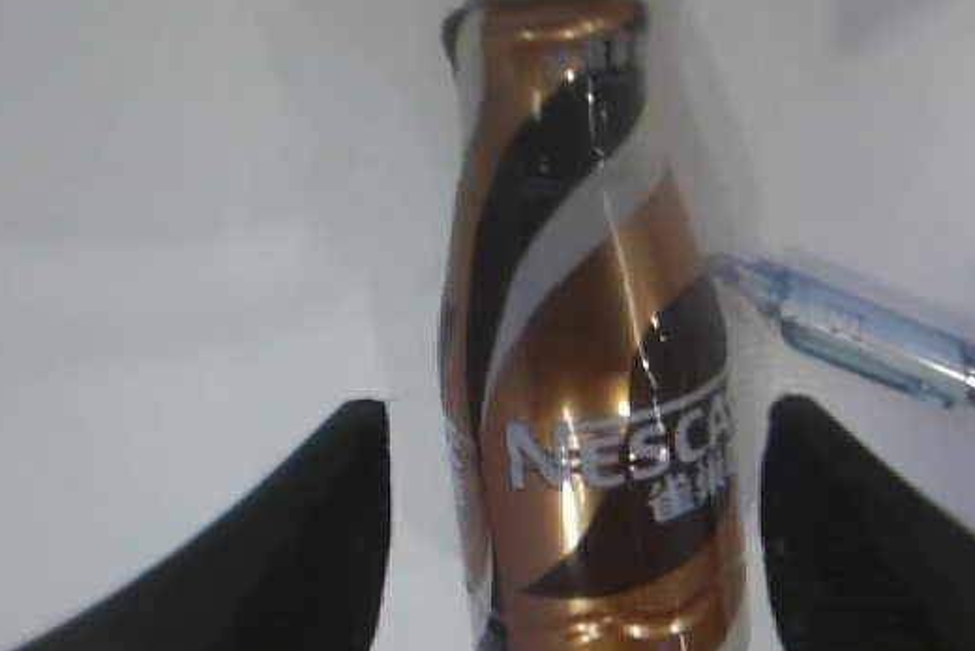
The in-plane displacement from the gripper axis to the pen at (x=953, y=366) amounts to 8 cm to the right and 3 cm down.
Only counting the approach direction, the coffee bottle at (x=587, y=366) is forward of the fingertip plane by 3 cm.
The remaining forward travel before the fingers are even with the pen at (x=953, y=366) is 8 cm.
